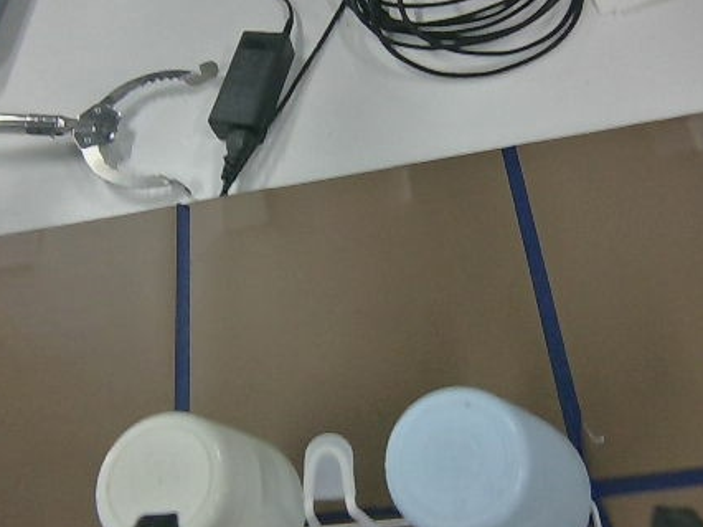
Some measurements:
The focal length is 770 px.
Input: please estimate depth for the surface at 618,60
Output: 63.7 centimetres
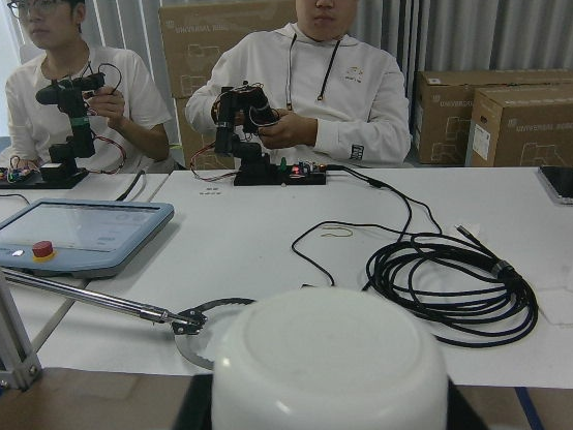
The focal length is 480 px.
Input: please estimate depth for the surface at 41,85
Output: 131.2 centimetres
